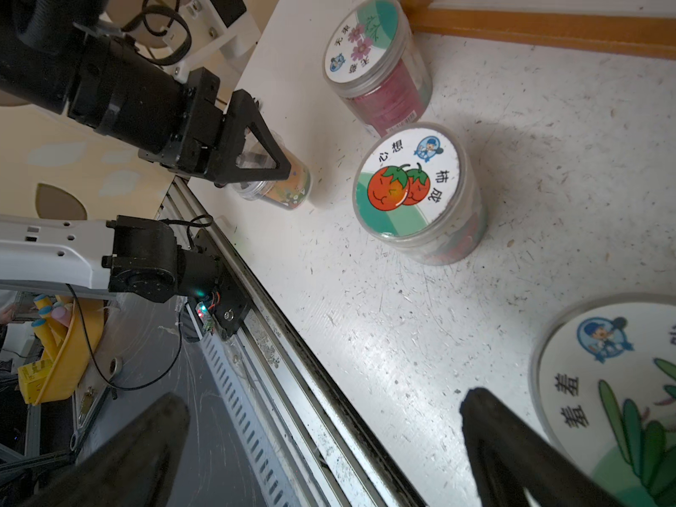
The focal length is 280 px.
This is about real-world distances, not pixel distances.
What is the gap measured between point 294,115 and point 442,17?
21.2cm

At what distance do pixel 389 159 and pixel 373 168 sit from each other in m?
0.013

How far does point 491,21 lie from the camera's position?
0.269 m

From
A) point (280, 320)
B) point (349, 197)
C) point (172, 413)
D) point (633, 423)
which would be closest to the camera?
point (172, 413)

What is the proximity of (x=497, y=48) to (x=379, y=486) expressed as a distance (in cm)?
38.0

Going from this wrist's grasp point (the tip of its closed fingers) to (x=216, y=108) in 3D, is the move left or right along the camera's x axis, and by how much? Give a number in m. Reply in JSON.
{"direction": "left", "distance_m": 0.086}

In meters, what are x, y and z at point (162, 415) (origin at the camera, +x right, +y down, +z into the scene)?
(-0.055, 0.047, 0.085)

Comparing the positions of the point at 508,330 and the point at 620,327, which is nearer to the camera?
the point at 620,327

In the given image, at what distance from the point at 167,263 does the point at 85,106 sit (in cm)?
20.5

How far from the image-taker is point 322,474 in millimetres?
277

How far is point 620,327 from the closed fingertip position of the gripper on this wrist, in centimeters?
13.0

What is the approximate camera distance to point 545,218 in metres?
0.225

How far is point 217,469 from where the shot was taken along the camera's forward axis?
35.3cm

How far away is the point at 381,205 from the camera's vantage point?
0.670ft

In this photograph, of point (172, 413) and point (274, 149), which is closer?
point (172, 413)

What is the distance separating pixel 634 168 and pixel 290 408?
348 mm

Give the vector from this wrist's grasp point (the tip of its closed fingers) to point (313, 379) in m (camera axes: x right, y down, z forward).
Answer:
(-0.021, 0.077, 0.209)

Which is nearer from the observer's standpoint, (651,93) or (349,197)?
(651,93)

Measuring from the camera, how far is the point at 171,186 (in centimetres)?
60.4

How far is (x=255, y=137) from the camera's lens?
0.811ft

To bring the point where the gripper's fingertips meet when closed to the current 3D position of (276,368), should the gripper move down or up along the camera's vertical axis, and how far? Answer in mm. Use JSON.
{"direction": "down", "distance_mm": 79}

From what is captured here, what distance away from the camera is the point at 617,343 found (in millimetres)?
128

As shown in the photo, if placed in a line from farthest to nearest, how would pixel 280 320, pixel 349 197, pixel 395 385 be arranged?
pixel 280 320 → pixel 349 197 → pixel 395 385

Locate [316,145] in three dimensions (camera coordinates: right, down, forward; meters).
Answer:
(-0.030, -0.135, 0.376)

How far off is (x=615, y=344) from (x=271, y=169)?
0.251 meters

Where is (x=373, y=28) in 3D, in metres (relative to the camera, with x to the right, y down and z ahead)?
(0.030, -0.182, 0.245)

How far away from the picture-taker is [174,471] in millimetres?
92
